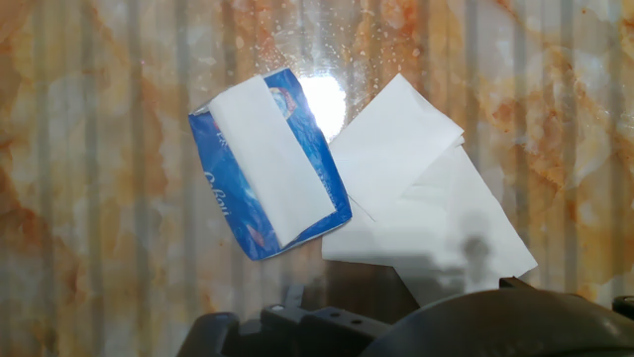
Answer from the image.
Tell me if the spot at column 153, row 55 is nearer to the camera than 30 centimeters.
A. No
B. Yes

A. No

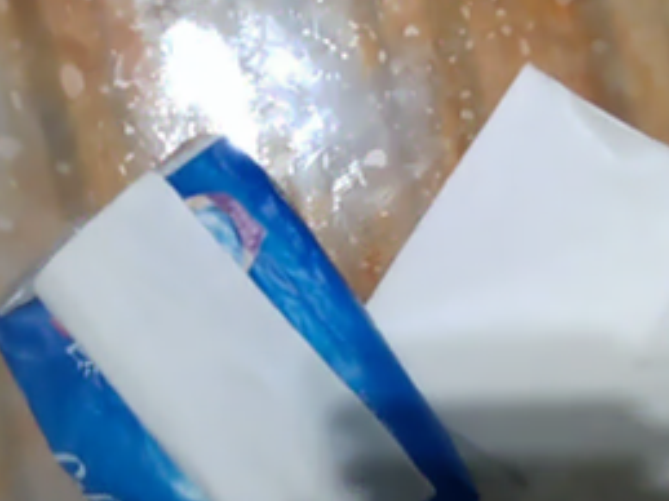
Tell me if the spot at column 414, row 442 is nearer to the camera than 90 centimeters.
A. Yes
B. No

A. Yes

